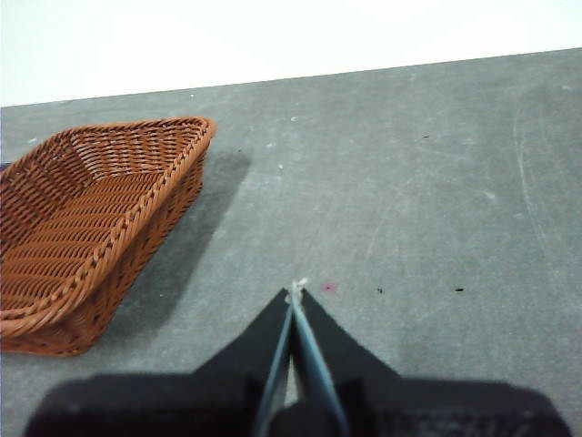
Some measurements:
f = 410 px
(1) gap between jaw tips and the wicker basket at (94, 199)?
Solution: The fingertips are 37.6 cm from the wicker basket at (94, 199).
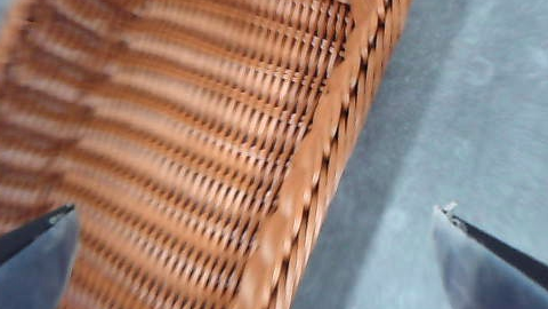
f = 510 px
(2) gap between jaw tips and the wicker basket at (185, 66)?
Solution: The fingertips are 17.2 cm from the wicker basket at (185, 66).
